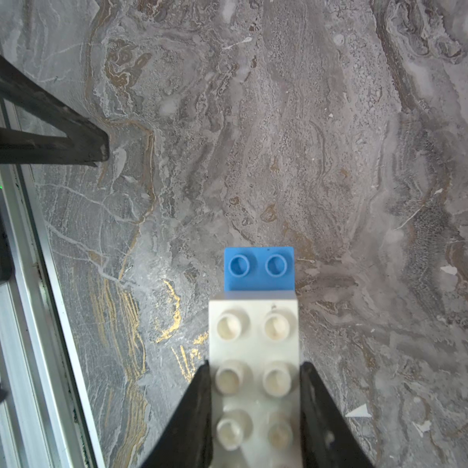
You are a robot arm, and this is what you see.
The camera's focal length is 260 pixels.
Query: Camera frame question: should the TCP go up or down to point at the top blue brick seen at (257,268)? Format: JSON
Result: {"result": "up"}
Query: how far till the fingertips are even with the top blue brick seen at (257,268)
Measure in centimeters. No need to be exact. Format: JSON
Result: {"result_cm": 3}
